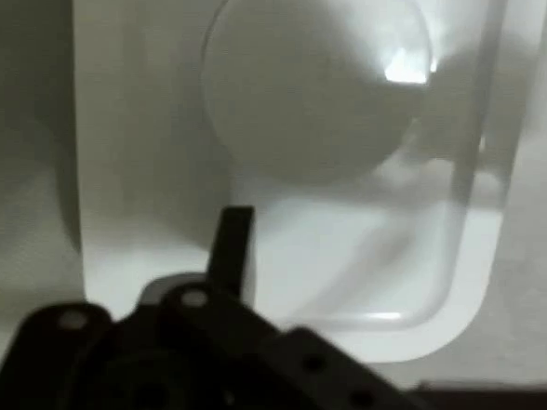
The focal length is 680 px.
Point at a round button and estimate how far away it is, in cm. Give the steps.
Position in the image: (319, 56)
Edges: (206, 39), (420, 102)
Size in the image = √((420 - 206)² + (102 - 39)²) = 223 px
Physical size ≈ 6.2 cm
Distance from the camera = focal length × physical size / size in the image = 680 × 6.2 / 223 = 18.9 cm
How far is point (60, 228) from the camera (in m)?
0.197
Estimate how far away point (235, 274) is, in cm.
12.6
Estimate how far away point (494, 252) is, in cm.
21.2
